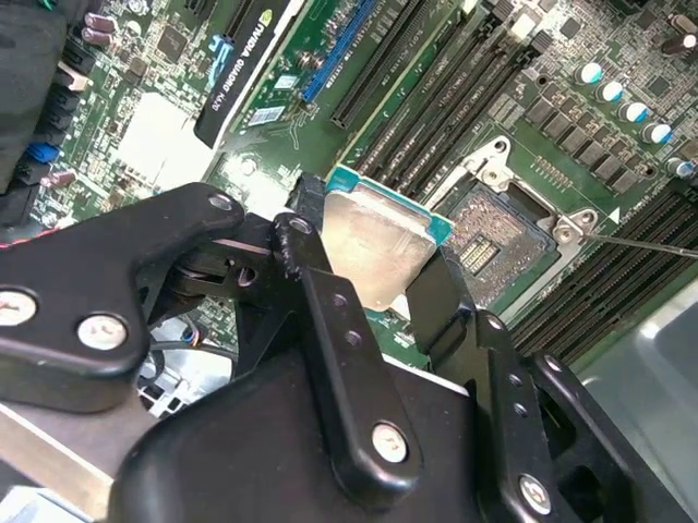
The z-distance from the camera to the spot at 248,422 is 6.1 centimetres.
The distance between the lens and the spot at 118,26 is 20.6 centimetres.
The vector from the spot at 44,286 to the spot at 166,317 has a length of 3.8 centimetres.
The depth of the spot at 166,317 is 9.7 centimetres.
The spot at 435,251 lies at roughly 14.8 centimetres from the camera.
Of the spot at 682,85 and the spot at 44,286, the camera is closer to the spot at 44,286.
In this image, the depth of the spot at 412,262 is roughly 15.0 centimetres.
Taking depth into account, the spot at 118,26 and the spot at 682,85 are 25.7 centimetres apart.
